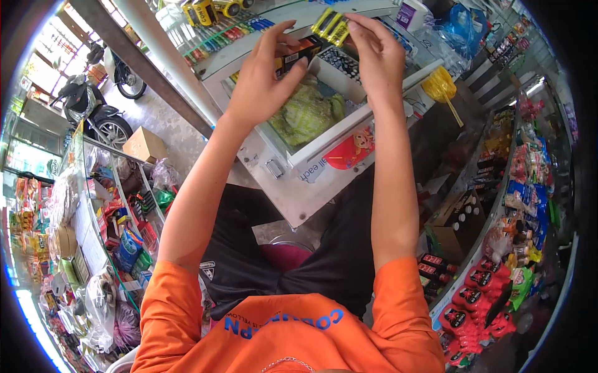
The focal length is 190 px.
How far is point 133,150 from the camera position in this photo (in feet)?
3.64

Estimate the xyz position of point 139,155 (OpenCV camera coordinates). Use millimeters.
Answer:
(-1151, -243, 1091)

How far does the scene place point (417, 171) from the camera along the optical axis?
119.7cm

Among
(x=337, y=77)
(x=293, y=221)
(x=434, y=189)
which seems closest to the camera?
(x=337, y=77)

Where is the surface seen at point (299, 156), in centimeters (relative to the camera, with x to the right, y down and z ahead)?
(1.0, -4.0, 24.9)

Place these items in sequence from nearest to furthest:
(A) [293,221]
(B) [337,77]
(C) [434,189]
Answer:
(B) [337,77], (A) [293,221], (C) [434,189]

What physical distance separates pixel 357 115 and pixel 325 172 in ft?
0.55

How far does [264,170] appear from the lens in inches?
15.74

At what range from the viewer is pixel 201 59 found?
0.755ft

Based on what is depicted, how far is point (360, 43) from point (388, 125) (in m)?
0.12

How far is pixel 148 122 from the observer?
1435 mm

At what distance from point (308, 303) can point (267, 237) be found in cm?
102.0

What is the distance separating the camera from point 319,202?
390mm

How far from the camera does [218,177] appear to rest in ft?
0.81

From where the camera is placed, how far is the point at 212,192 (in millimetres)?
242

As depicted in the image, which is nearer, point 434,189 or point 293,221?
point 293,221

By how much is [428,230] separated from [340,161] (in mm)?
730

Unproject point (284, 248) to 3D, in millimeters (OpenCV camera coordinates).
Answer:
(-22, 182, 549)

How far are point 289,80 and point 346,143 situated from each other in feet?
0.75

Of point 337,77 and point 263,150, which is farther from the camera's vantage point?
point 263,150

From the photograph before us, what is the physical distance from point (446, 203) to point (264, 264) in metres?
0.89

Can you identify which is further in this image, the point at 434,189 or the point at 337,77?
the point at 434,189

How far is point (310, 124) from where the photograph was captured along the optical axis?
0.884ft
